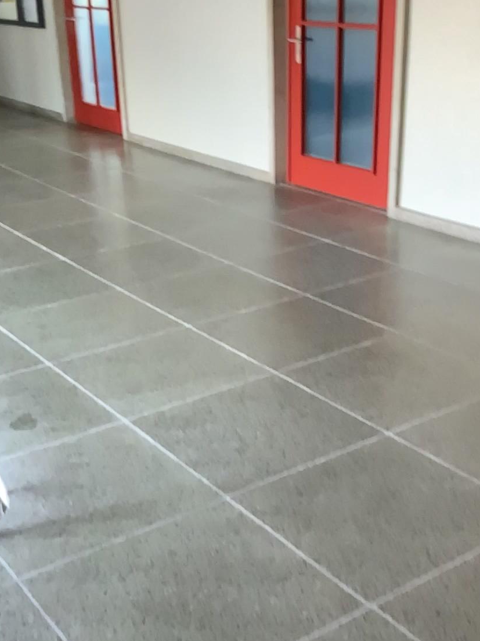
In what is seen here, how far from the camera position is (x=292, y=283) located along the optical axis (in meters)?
4.82

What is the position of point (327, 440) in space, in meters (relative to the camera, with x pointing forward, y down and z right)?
(3.23, 0.42, 0.30)

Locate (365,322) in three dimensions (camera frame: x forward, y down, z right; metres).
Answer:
(4.27, 0.01, 0.58)

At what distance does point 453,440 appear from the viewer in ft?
10.5

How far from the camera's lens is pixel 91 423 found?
340cm

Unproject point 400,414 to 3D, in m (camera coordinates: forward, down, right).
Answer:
(3.39, 0.35, 0.59)

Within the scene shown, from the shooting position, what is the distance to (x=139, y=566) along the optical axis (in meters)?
2.57

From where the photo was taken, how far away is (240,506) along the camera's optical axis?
2855 millimetres

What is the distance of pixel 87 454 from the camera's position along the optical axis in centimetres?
318

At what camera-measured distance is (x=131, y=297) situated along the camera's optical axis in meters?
4.70

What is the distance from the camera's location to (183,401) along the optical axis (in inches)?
140

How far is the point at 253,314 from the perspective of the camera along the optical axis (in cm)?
441
